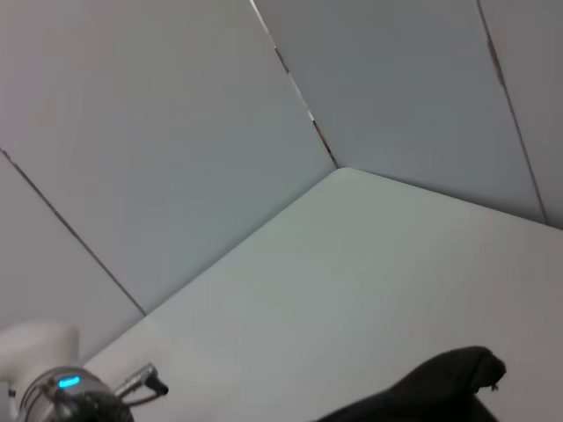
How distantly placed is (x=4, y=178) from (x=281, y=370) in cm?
43.3

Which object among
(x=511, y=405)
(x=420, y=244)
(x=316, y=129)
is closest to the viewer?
(x=511, y=405)

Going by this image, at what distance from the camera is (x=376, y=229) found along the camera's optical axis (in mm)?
714

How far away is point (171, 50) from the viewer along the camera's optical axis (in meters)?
0.750

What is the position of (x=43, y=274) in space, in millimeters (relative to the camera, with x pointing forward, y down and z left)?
(748, 87, 339)

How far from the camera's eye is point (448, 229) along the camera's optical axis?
25.29 inches

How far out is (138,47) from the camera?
0.728 meters

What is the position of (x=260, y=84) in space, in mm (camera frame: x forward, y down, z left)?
(824, -197, 41)

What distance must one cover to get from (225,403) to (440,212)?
34.8cm

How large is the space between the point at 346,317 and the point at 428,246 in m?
0.132

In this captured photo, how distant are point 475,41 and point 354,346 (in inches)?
12.80

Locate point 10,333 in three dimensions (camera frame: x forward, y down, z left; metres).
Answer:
(0.447, 0.101, 0.230)

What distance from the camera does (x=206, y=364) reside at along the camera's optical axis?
658mm

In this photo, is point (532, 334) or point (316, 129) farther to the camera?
point (316, 129)

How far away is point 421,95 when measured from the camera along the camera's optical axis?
2.026ft

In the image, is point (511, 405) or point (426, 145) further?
point (426, 145)

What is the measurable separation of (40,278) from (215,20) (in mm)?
439

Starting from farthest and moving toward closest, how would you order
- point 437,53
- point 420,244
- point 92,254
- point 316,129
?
point 316,129, point 92,254, point 420,244, point 437,53

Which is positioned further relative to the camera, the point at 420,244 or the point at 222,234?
the point at 222,234

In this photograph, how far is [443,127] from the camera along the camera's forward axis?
62.4cm

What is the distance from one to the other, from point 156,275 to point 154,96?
272 millimetres

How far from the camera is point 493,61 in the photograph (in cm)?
50.5

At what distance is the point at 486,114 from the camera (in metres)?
0.555
